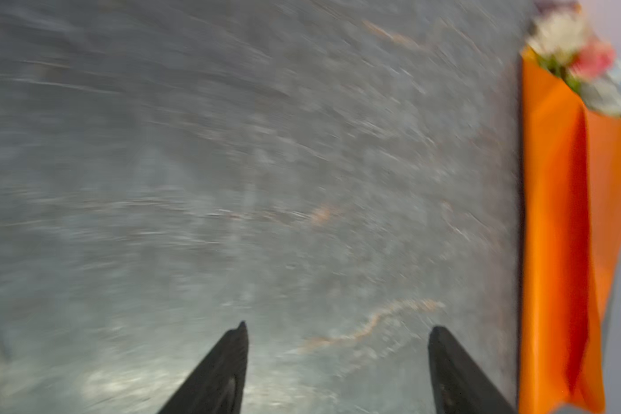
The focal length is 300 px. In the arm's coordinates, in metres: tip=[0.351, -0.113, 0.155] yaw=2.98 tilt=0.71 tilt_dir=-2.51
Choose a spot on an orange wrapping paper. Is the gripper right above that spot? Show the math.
Orange wrapping paper: at (585, 150)
Where the gripper would land: (225, 256)
Gap right in the image ~ 0.427 m
Gap up in the image ~ 0.087 m
Image right, in the arm's axes = (cos(yaw), sin(yaw)) = (cos(2.98), sin(2.98)) = (-0.987, 0.161)
Image up, in the arm's axes = (-sin(yaw), cos(yaw)) = (-0.161, -0.987)
Move = gap right * image right + gap up * image up = 0.427 * (-0.987, 0.161) + 0.087 * (-0.161, -0.987) = (-0.435, -0.017) m
Goal = tip + move = (0.351, -0.113) + (-0.435, -0.017) = (-0.084, -0.130) m
Length of the move = sqrt((-0.435)**2 + (-0.017)**2) = 0.435 m
Lined up (within 0.02 m)? 0.435 >= 0.02, so no
